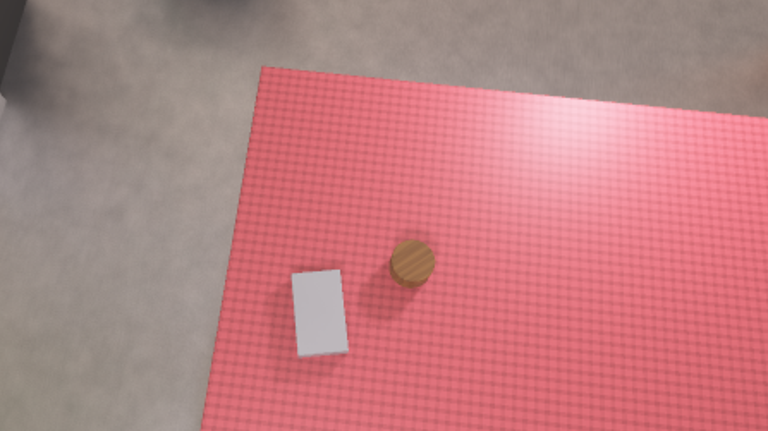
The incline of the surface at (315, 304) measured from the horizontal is 0°.
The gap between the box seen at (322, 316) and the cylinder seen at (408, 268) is 7.3 cm.
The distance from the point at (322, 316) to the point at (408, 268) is 14.0 cm.
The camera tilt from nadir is 21°.
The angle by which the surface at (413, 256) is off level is 0°.
